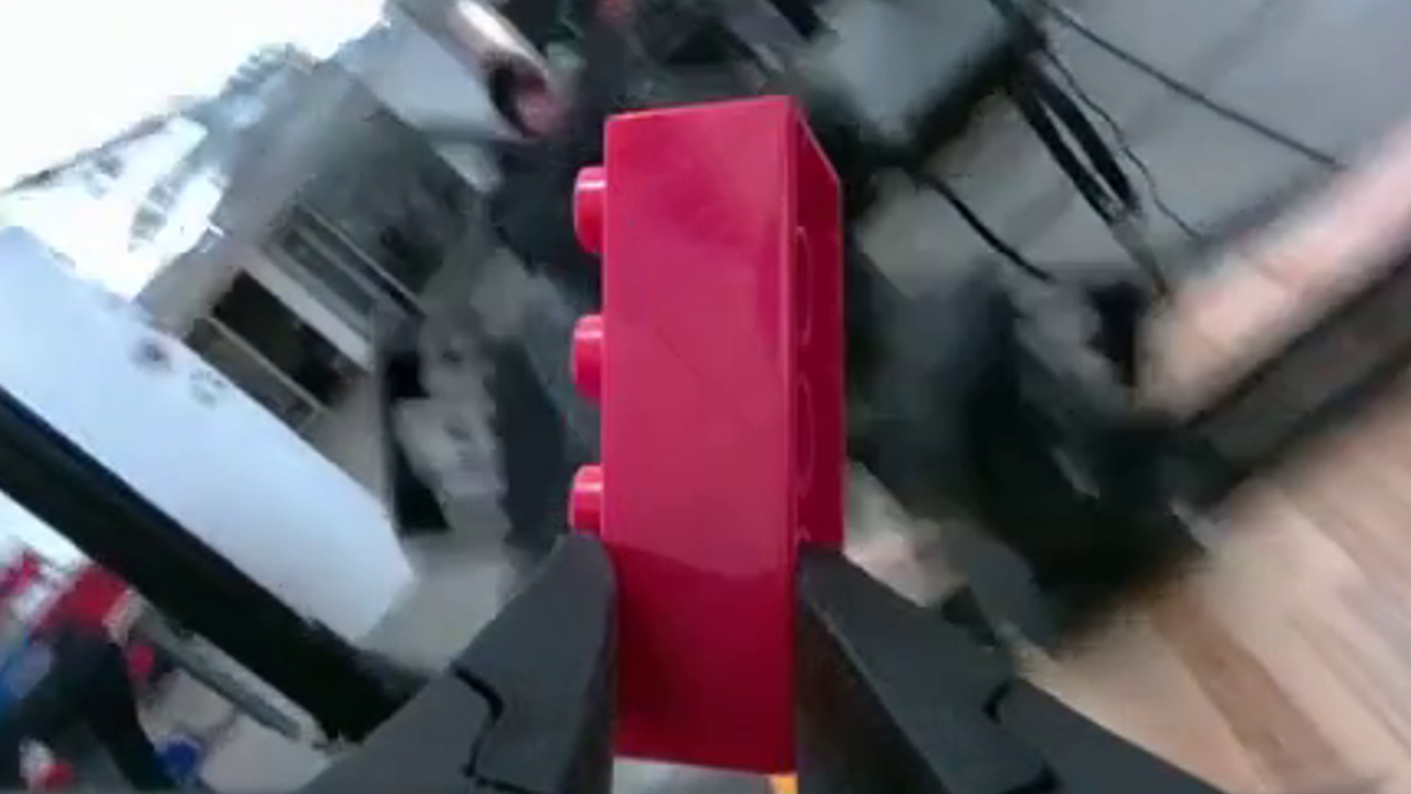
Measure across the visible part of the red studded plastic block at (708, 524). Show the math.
Actual size ≈ 6.6 cm
Endpoints: (708, 106), (708, 762)
Apparent size = 762 − 106 = 656 px
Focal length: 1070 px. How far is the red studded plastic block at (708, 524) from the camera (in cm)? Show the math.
Distance from the camera = focal length × actual size ÷ apparent size = 1070 × 6.6 ÷ 656 = 10.8 cm
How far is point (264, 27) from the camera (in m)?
4.190
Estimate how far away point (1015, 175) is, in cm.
294.0
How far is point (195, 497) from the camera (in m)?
4.016
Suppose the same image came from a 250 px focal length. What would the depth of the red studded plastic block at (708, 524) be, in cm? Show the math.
Distance from the camera = focal length × actual size ÷ apparent size = 250 × 6.6 ÷ 656 = 2.5 cm
